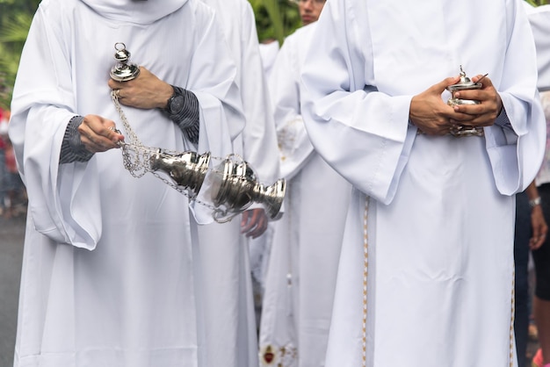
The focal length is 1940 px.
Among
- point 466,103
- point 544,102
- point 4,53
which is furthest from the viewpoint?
point 4,53

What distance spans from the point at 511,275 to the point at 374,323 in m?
0.53

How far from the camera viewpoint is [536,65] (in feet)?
23.0

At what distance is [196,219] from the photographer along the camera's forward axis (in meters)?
6.95

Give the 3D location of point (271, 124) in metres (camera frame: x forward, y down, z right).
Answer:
(9.16, -0.28, -0.02)

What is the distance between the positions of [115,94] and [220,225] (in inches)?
80.5

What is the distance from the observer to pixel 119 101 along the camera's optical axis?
6.71 m

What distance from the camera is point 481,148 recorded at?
686cm

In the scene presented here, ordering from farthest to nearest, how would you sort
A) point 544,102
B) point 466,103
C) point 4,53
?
point 4,53 → point 544,102 → point 466,103

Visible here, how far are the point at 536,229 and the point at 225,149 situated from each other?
9.34 ft

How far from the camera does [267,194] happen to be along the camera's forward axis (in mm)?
6610

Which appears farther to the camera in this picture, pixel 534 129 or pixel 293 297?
pixel 293 297

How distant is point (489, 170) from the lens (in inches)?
270

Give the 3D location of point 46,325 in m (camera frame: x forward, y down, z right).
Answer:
(6.65, 0.49, -0.78)

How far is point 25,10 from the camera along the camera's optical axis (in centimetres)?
1374

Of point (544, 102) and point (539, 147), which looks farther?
point (544, 102)

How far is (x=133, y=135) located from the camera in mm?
6575

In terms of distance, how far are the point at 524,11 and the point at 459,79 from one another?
74 centimetres

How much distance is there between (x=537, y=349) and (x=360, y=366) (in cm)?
478

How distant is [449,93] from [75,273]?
56.8 inches

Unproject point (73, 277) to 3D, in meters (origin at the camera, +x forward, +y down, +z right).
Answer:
(6.70, 0.32, -0.69)

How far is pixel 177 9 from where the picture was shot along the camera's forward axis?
697 centimetres
